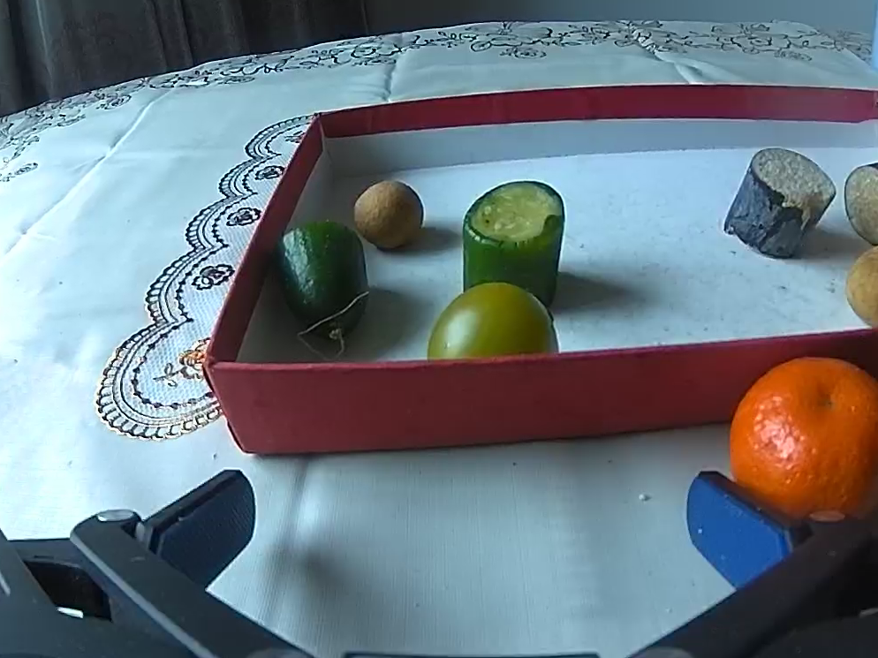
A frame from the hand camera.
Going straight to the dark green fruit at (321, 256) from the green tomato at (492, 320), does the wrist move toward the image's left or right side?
Left
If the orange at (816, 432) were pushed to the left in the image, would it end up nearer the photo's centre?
Yes
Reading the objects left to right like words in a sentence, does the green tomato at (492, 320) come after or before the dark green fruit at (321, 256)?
After
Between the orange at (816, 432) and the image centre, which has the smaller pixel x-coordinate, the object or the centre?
The centre
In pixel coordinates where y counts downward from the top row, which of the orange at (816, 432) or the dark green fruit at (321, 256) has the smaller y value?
The dark green fruit
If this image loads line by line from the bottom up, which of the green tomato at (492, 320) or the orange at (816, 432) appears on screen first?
The orange
